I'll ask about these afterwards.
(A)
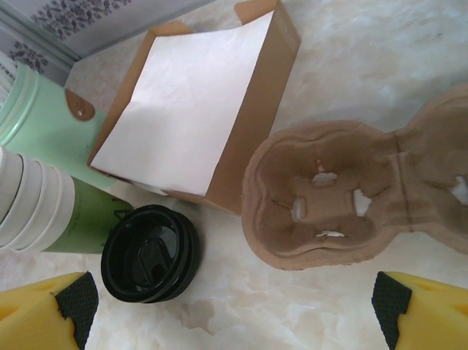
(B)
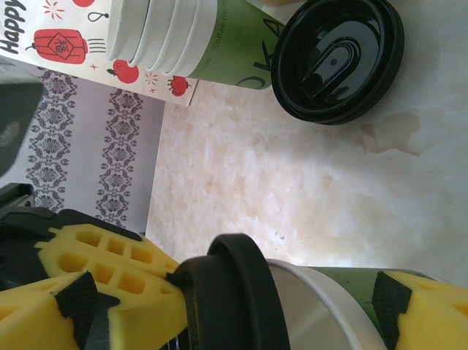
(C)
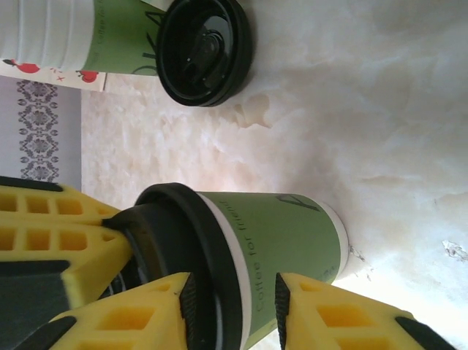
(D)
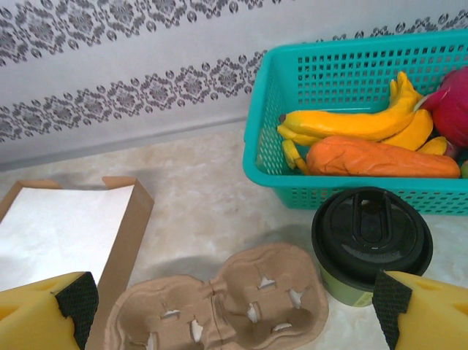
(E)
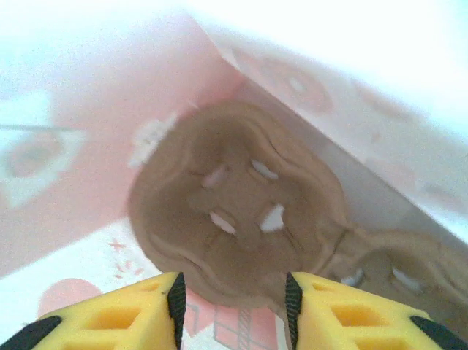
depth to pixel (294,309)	3.2 in.
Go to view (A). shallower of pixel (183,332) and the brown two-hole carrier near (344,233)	The brown two-hole carrier near (344,233).
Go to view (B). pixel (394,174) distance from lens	7.2 in.
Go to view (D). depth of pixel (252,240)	14.3 in.
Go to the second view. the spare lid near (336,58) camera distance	8.0 in.
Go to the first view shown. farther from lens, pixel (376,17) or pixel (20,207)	Pixel (376,17).
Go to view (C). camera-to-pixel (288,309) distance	3.0 in.
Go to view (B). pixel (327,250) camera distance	8.7 in.
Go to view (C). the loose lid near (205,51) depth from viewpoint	9.5 in.
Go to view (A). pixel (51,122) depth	12.7 in.
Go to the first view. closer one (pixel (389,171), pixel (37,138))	Pixel (389,171).
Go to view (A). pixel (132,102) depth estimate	14.9 in.
